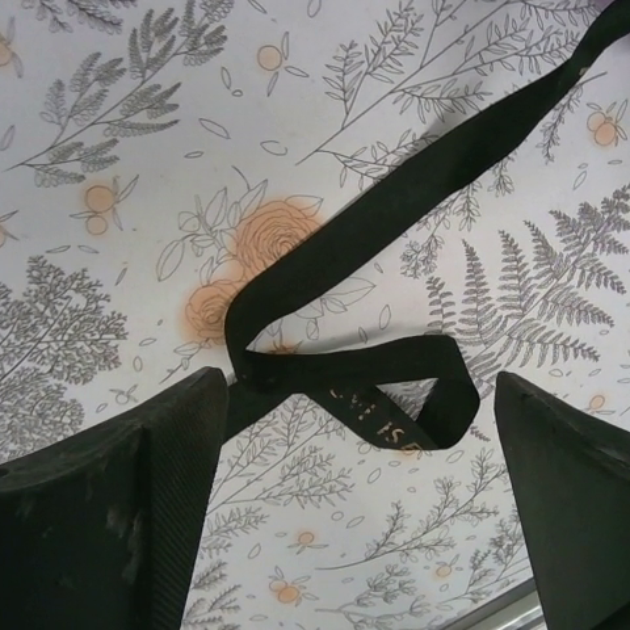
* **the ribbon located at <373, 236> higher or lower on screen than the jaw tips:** higher
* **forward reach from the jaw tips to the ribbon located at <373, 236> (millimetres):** 94
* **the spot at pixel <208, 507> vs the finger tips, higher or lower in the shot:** lower
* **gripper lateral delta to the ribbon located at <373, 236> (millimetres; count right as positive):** 6
